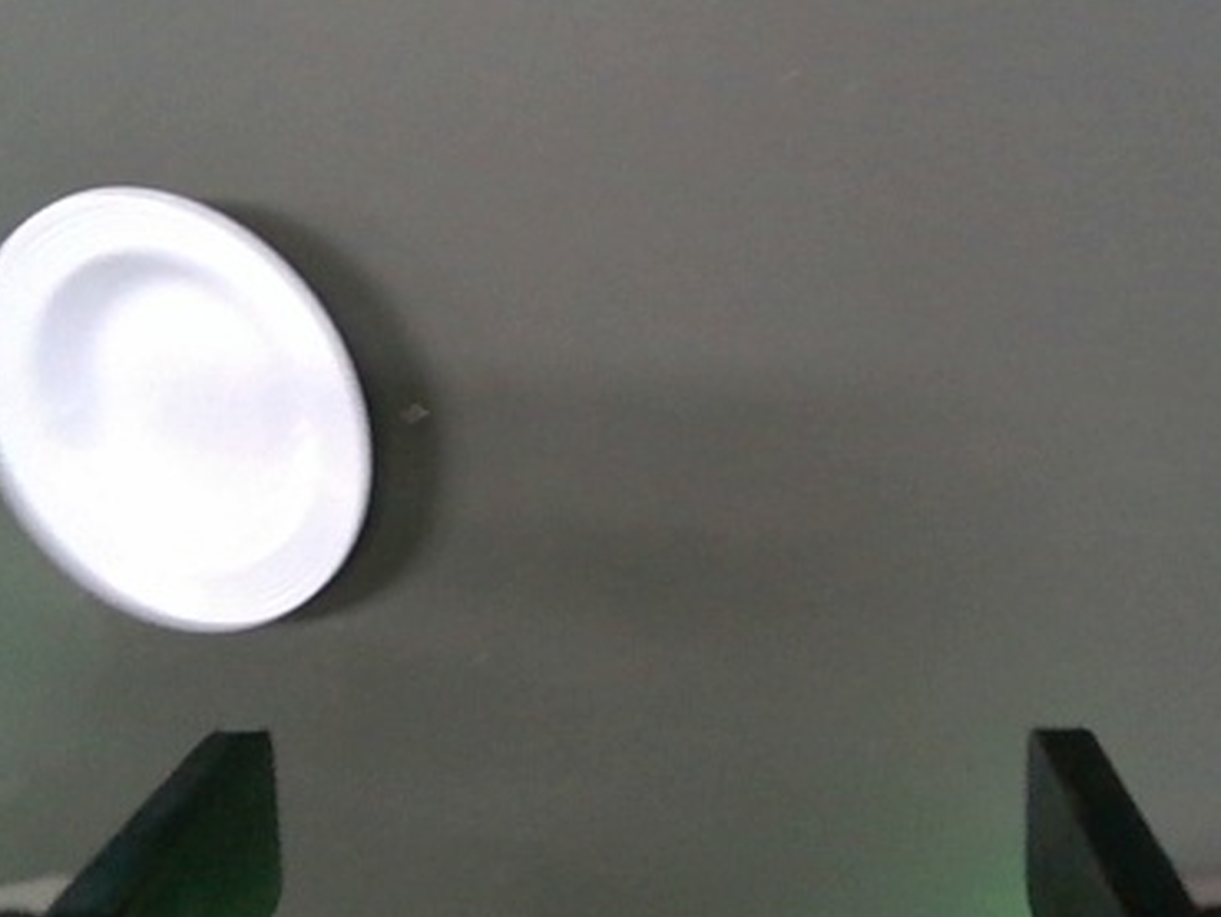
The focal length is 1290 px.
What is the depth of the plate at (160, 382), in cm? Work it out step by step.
Actual span: about 21.9 cm
Edges: (37, 214), (297, 605)
Span in pixels = sqrt((297 - 37)^2 + (605 - 214)^2) = 470 px
Depth = focal length * actual span / span in pixels = 1290 * 21.9 / 470 = 60.1 cm
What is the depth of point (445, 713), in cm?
64.5
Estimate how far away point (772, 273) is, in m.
0.530
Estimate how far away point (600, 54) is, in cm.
52.4
